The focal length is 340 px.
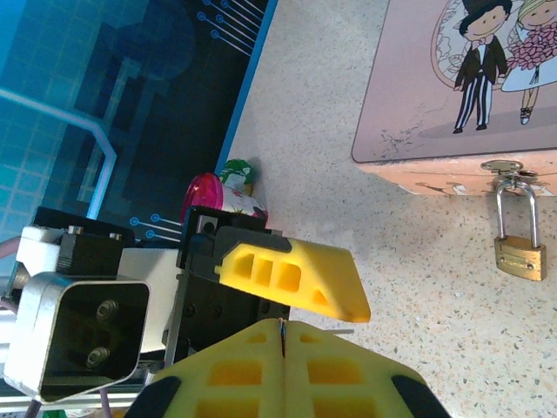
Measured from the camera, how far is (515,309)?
0.791ft

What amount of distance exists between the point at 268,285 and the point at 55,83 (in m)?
0.672

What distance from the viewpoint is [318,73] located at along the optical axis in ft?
1.746

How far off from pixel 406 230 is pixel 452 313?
0.285ft

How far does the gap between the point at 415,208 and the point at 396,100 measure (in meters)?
0.110

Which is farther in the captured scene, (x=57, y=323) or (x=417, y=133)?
(x=417, y=133)

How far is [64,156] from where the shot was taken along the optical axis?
630 millimetres

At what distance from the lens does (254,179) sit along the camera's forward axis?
1.982 feet

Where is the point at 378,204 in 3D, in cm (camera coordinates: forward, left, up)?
(36.8, -10.6, 0.9)

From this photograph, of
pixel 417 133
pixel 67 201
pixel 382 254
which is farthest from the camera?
pixel 67 201

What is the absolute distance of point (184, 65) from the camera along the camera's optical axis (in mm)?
728

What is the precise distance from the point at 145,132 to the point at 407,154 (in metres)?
0.599

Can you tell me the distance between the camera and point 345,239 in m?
0.391

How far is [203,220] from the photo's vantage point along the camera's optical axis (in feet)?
0.582

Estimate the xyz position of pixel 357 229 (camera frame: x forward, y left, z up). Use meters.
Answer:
(0.382, -0.087, -0.019)

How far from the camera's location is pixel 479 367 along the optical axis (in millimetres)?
249

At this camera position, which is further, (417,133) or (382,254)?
(382,254)

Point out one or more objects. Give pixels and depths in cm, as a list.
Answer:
- small brass padlock (521, 254): 22.7 cm
- box (435, 97): 24.3 cm
